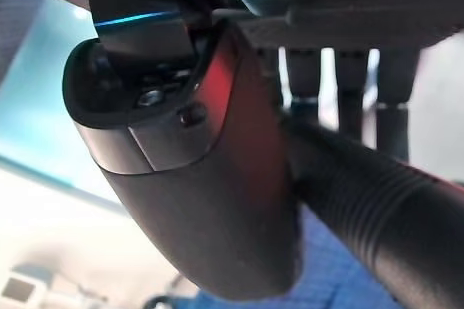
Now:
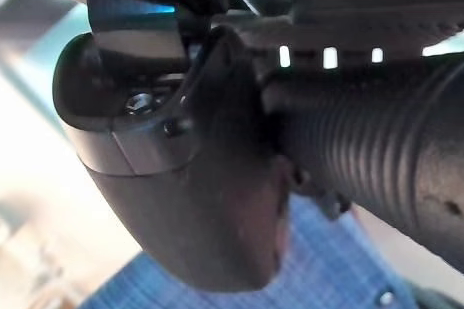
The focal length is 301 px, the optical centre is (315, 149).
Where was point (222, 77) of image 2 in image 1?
moved
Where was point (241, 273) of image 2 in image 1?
on the gripper
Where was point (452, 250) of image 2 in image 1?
on the gripper
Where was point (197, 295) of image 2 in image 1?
hidden
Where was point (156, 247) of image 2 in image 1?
on the gripper
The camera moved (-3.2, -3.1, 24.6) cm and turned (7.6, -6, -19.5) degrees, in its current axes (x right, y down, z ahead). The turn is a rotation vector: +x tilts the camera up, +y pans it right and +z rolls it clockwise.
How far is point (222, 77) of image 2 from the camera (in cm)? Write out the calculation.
In image 1: it moved, so can't triangulate
Estimated depth ≈ 6.1 cm
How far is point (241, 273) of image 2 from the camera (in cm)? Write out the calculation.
In image 1: it moves with the camera, so can't triangulate
Estimated depth ≈ 8.0 cm
